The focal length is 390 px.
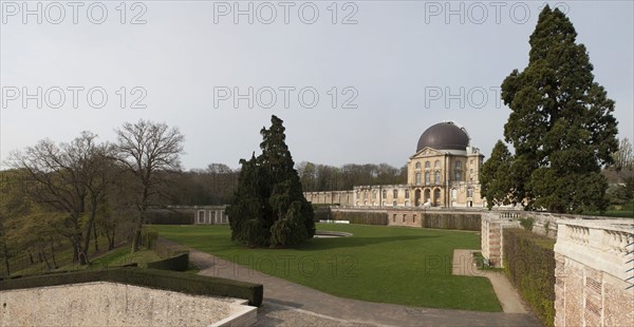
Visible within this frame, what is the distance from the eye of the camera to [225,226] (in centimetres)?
6259

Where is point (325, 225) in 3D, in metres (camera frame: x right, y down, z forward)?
(1.47, 10.15, 64.25)

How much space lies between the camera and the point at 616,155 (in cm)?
5556

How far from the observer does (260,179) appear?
33719 mm

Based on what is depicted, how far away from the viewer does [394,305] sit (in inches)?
641

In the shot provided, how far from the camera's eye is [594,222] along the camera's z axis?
8.93 meters

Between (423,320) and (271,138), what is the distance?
2352cm

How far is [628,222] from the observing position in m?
10.7

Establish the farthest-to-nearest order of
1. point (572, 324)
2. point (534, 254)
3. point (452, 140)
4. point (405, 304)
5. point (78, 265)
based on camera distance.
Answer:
point (452, 140) > point (78, 265) > point (405, 304) > point (534, 254) > point (572, 324)

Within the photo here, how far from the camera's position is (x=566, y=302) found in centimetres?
1064

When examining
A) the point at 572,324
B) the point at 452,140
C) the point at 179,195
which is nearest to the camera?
the point at 572,324

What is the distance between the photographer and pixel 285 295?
18.0m

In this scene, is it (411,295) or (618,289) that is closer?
(618,289)

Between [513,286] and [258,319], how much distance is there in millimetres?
12791

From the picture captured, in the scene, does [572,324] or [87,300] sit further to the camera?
[87,300]

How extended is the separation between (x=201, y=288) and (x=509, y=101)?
24.3m

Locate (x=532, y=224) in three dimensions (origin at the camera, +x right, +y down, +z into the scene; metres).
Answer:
(11.41, 3.22, 20.77)

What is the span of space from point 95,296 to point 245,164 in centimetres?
1716

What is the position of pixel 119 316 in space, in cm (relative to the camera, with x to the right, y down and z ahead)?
(-953, 744, 1892)

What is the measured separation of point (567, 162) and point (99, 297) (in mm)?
27367

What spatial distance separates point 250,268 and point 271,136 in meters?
13.7

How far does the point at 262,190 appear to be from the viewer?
112 feet
